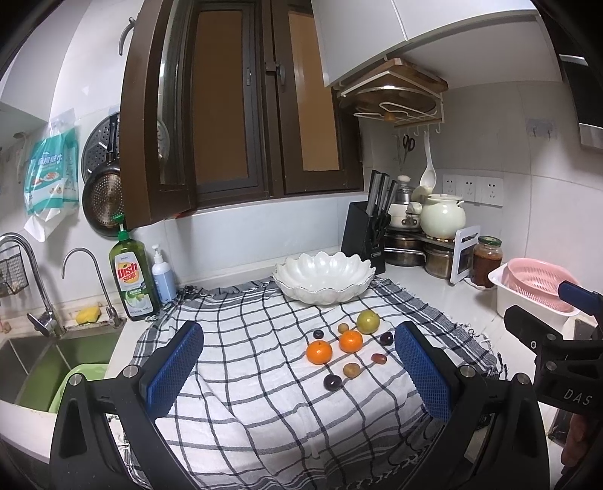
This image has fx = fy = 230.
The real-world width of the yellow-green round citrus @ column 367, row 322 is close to 5 cm.
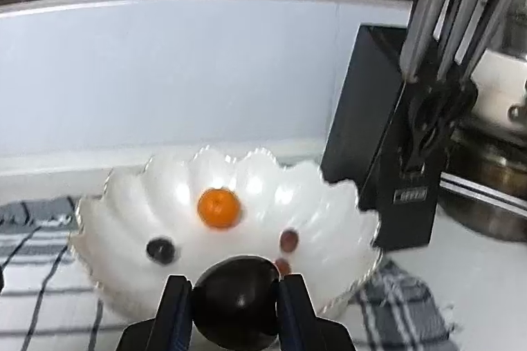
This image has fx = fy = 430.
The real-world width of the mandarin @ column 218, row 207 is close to 5 cm.
